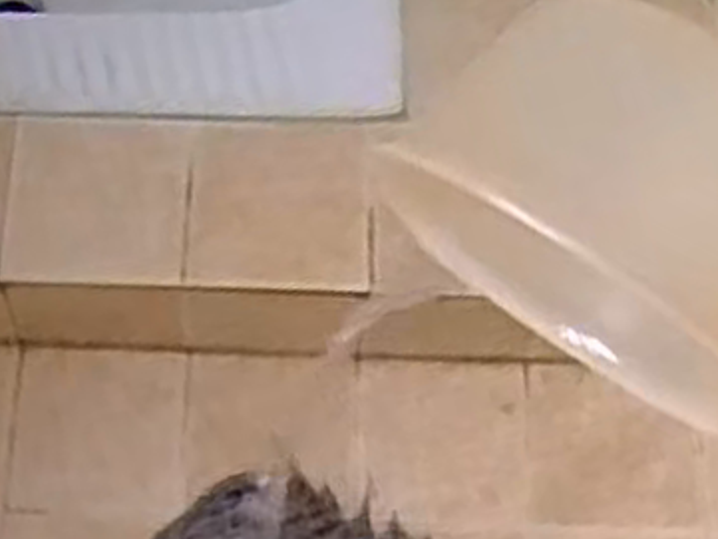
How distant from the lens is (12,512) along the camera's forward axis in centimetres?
118.4

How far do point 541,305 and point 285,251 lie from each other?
1.838ft

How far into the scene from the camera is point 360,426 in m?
1.246

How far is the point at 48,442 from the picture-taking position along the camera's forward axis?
3.969 feet

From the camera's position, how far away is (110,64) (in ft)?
3.948

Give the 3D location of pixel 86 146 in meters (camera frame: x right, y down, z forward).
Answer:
(-0.222, -0.100, 1.154)

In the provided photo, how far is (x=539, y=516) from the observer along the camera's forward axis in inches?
48.47

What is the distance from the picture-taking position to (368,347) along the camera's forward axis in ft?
4.116

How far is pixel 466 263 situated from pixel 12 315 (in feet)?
2.096

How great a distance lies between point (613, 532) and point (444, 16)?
1.526 feet

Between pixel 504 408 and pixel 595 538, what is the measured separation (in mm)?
133

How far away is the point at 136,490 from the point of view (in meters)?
1.206

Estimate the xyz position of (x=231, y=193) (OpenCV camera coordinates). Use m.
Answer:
(-0.104, -0.062, 1.165)

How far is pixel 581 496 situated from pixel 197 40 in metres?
0.514

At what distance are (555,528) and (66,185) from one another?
502 mm

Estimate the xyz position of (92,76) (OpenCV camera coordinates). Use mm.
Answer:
(-223, -162, 1189)

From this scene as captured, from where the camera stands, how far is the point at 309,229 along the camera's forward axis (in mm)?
1174

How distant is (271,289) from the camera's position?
1174 millimetres
